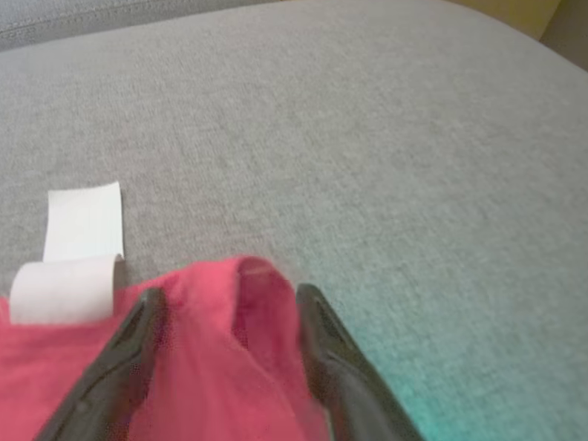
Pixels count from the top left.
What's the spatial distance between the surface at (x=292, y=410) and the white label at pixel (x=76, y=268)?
A string stretched from the surface at (x=292, y=410) to the white label at pixel (x=76, y=268) would measure 7.0 cm.
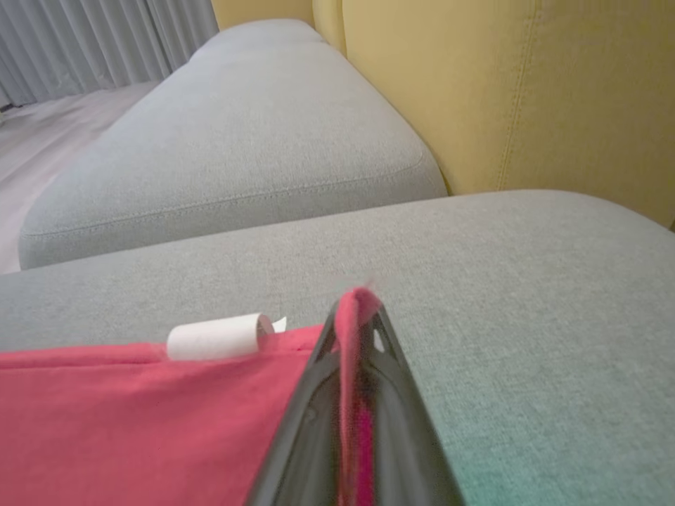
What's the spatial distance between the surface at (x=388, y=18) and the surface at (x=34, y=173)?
A string stretched from the surface at (x=388, y=18) to the surface at (x=34, y=173) would measure 175.0 cm.
